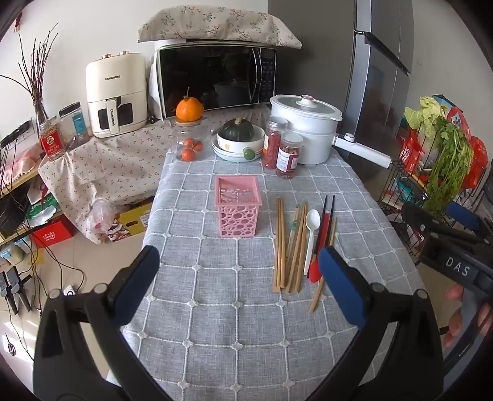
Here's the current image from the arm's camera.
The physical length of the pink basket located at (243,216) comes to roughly 11.6 cm.
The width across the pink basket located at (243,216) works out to 7.1 cm.
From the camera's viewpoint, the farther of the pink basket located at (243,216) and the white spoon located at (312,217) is the white spoon.
